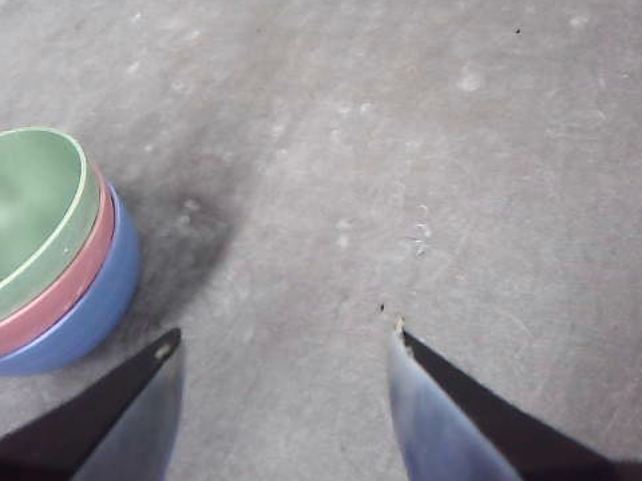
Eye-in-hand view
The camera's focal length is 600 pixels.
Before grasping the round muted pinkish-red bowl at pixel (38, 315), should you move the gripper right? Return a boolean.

false

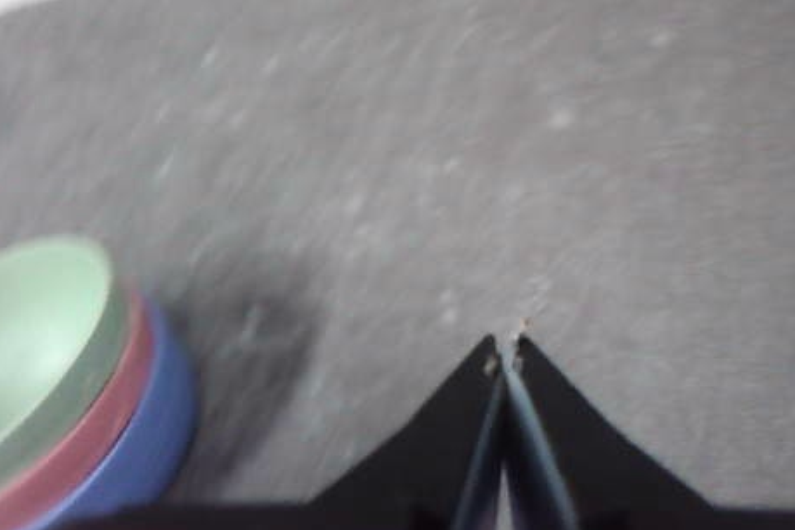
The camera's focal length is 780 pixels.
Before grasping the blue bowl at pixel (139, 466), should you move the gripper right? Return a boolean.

false

